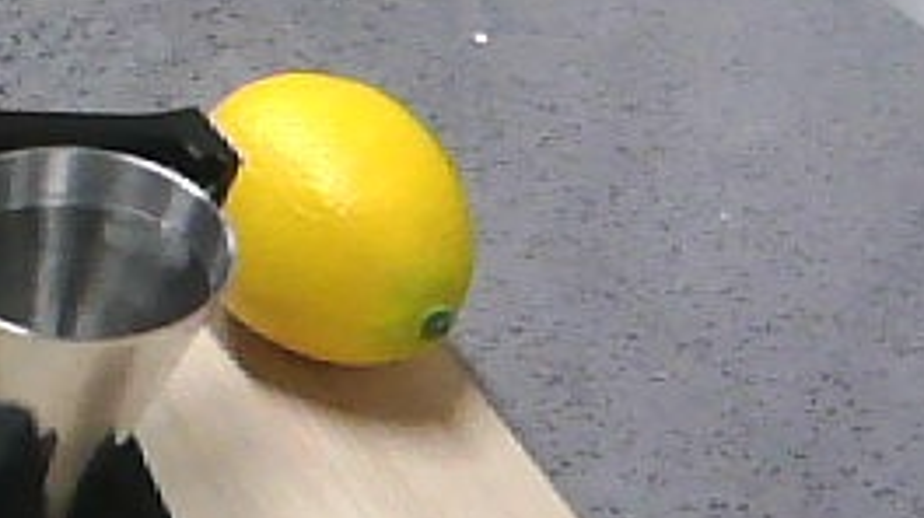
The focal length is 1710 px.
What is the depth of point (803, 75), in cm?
68.9
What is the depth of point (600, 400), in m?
0.481
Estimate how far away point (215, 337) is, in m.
0.435
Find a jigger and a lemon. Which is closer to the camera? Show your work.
Jigger: pixel (75, 264), depth ~ 27.0 cm
Lemon: pixel (348, 204), depth ~ 40.3 cm
Compare the depths: 27.0 < 40.3
Closer: jigger
